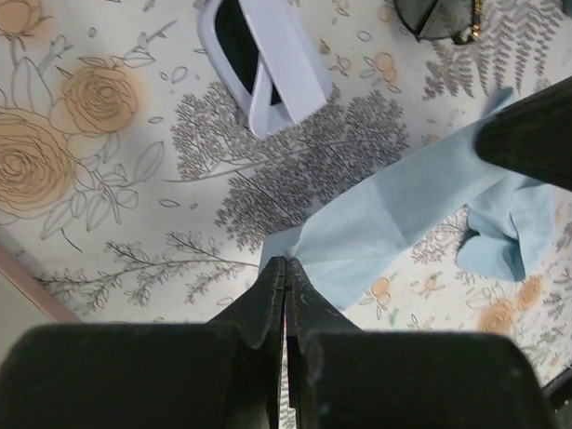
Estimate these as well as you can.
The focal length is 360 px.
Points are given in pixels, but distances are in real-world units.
What distance is there between pixel (9, 344) and pixel (542, 264)?
Answer:
Going straight from pixel (9, 344) to pixel (542, 264) covers 35.9 cm.
Distance of pixel (85, 14) from the lens?
Answer:
The distance between the camera and pixel (85, 14) comes out to 14.1 cm.
How much distance separates the camera from pixel (47, 200)?
Answer:
From where the picture was taken, pixel (47, 200) is about 14.9 cm away.
As seen in the photo, which lies farther from the camera: pixel (287, 75) or pixel (369, 18)?
Answer:
Of pixel (287, 75) and pixel (369, 18), the one sitting further away is pixel (369, 18).
Which is closer: pixel (62, 93), pixel (542, 264)?
Answer:
The nearer to the camera, of pixel (62, 93) and pixel (542, 264), is pixel (62, 93).
Quick one: depth of pixel (9, 344)?
Answer:
The camera sees pixel (9, 344) at a depth of 15.4 cm.
